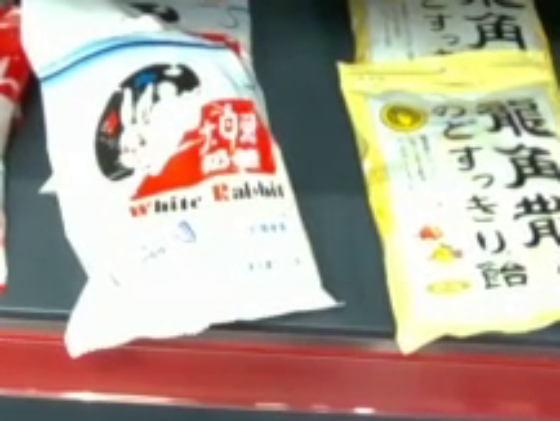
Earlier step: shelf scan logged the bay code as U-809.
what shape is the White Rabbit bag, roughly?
It's roughly rectangular, like a soft pillow pouch.

Does the point at x=473, y=11 lie farther from the camera than the snack bags near x=163, y=164? (Y/N)
Y

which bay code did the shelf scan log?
The shelf scan logged bay code U-809.

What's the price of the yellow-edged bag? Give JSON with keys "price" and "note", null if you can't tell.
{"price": null, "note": "can't tell from the photo, no price is visible"}

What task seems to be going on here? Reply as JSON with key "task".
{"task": "picking or stocking candy bags on a store shelf"}

